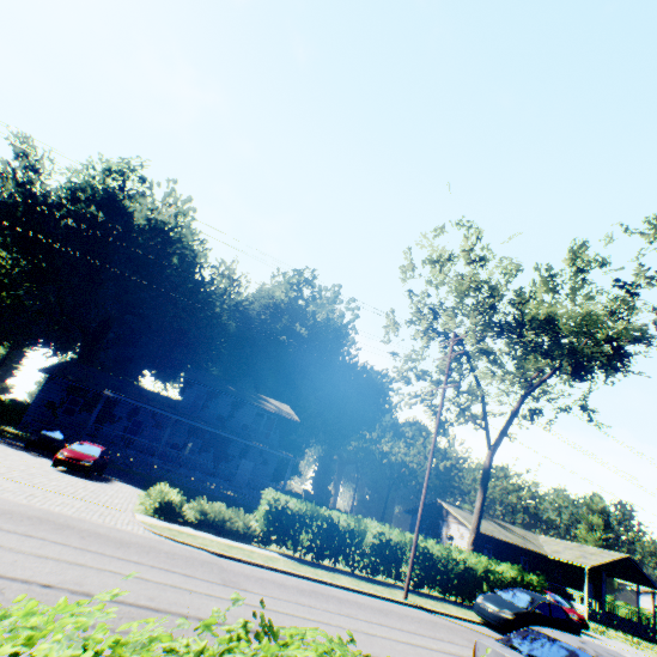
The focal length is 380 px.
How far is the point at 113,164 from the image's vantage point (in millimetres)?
48932

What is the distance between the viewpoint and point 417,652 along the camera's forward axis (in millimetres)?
8904

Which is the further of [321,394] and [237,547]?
[321,394]

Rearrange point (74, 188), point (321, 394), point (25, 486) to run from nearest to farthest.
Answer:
point (25, 486) → point (74, 188) → point (321, 394)

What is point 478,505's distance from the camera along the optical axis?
907 inches

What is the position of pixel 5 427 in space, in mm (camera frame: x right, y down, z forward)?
(-31433, 9751, 37747)

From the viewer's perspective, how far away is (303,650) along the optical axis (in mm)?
1793

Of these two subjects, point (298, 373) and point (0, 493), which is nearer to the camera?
point (0, 493)

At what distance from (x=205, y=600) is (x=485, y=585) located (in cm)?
1918

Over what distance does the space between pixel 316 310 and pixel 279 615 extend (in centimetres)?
5339

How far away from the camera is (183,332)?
45.3 metres

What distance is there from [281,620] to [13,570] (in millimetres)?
5100

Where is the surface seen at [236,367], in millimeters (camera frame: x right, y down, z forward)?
(-14946, 6557, 62627)

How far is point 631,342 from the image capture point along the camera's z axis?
2309 cm

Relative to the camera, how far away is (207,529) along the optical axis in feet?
51.0

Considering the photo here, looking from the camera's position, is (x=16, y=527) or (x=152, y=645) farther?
(x=16, y=527)

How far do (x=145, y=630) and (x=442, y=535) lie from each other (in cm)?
4647

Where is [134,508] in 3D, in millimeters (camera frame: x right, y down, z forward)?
(-8167, 7611, 16206)

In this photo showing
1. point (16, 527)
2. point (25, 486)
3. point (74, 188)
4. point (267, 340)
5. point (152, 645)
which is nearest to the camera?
point (152, 645)

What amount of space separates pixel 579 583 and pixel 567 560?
7.58 metres

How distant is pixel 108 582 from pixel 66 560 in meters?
1.14

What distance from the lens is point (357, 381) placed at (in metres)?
61.1

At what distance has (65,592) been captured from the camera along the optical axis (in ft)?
20.3
